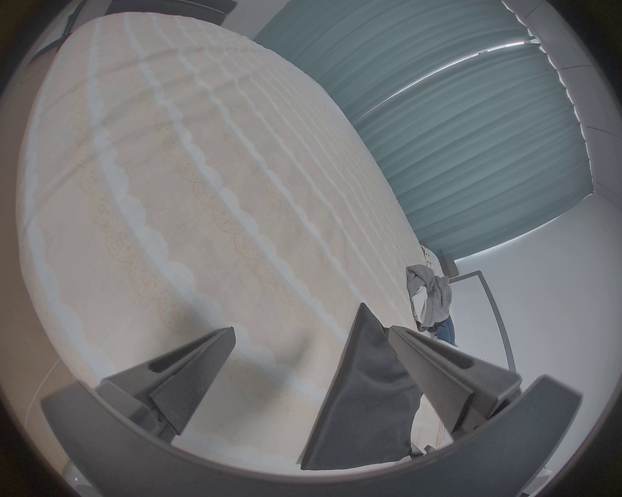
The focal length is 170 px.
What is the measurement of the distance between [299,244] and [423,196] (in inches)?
64.58

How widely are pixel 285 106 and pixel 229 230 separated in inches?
13.89

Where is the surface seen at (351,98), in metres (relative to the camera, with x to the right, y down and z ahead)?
(0.356, -1.330, 1.146)

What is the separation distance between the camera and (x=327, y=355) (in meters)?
0.17

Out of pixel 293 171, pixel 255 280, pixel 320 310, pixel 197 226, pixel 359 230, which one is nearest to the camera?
pixel 197 226

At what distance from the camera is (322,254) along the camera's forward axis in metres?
0.22

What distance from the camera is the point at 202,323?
9.5 cm

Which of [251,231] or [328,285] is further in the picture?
[328,285]

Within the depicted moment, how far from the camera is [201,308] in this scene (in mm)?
99

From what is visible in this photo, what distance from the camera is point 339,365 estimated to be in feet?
0.56

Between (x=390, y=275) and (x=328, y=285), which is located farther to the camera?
(x=390, y=275)

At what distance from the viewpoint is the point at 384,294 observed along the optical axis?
328 mm

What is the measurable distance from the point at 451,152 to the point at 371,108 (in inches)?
30.94

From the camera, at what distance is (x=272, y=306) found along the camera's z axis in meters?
0.14

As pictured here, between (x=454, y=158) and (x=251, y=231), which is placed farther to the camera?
(x=454, y=158)

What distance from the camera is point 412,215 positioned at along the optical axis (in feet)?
4.86

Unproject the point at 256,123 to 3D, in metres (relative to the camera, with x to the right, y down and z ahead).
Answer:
(-0.082, -0.190, 0.210)

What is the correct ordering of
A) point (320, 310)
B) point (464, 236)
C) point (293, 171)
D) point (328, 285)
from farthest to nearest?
point (464, 236) → point (293, 171) → point (328, 285) → point (320, 310)

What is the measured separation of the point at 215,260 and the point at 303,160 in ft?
0.76

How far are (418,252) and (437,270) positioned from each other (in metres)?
0.25

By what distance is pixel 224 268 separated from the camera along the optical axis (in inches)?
4.76

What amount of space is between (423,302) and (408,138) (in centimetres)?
139.5

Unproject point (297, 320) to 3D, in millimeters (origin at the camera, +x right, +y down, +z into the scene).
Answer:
(-12, 69, 156)
